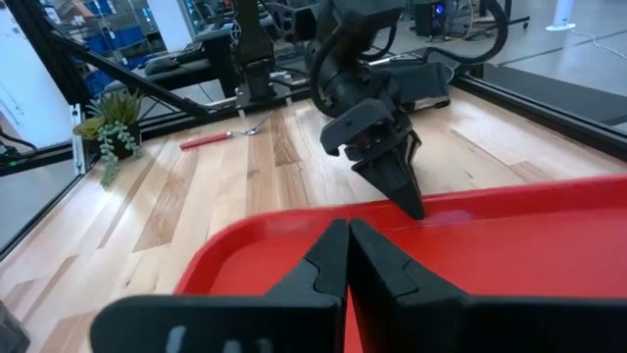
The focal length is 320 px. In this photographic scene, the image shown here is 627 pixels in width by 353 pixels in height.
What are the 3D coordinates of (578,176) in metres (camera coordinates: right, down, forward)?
(0.267, -0.004, 0.324)

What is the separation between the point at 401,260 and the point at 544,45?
482.7 centimetres

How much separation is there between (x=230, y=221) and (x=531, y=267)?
0.991ft

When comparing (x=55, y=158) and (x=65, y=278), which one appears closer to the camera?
(x=65, y=278)

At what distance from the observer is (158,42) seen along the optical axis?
425.0 cm

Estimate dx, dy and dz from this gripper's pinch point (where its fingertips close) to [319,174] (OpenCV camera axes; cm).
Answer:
(-0.9, -2.6, 31.9)

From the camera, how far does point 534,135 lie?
40.5cm

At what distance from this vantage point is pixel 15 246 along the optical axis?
1.385ft

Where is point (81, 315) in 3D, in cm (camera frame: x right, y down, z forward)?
(-22.2, 12.7, 29.5)

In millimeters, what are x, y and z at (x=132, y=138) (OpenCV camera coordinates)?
(-354, -78, 603)

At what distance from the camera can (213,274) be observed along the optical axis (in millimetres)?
289

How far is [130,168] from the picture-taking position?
58.1 cm

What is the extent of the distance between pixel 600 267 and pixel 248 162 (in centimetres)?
42.9

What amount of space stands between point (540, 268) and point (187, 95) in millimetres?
1130

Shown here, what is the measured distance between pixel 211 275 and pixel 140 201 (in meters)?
0.247

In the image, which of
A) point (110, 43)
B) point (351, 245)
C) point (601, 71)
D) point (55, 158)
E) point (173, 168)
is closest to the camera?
point (351, 245)

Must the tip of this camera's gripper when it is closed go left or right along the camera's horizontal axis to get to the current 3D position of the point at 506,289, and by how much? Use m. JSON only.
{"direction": "right", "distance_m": 0.129}

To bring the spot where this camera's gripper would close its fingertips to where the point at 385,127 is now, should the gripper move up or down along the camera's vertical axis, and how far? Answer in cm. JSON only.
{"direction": "up", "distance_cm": 6.3}

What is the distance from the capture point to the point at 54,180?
1.965 ft

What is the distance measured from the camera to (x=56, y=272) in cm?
35.9

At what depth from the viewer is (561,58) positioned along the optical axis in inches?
129.91

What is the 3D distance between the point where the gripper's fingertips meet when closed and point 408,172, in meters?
0.205

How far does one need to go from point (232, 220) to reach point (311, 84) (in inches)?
7.15

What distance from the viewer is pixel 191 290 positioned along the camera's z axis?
263mm

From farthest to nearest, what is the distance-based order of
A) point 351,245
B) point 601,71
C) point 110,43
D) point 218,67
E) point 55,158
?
point 110,43
point 601,71
point 218,67
point 55,158
point 351,245

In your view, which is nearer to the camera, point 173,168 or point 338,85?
point 338,85

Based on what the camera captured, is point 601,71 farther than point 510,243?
Yes
